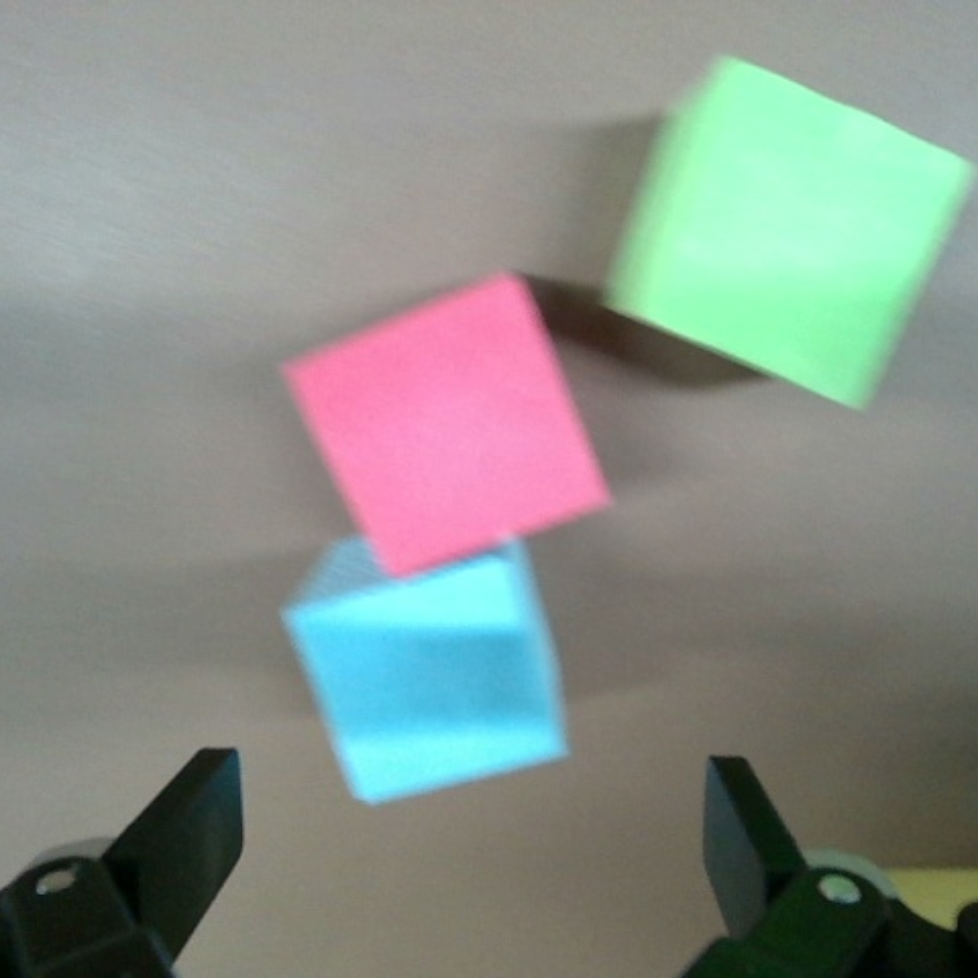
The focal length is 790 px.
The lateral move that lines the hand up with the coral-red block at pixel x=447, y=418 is 0.8 centimeters to the left.
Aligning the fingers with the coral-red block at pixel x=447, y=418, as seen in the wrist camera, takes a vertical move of 7.9 centimeters up.
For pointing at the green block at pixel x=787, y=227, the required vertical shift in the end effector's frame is up.
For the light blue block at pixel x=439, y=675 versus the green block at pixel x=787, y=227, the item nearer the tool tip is the light blue block.
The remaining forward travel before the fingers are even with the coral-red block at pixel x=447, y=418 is 3.5 centimeters.
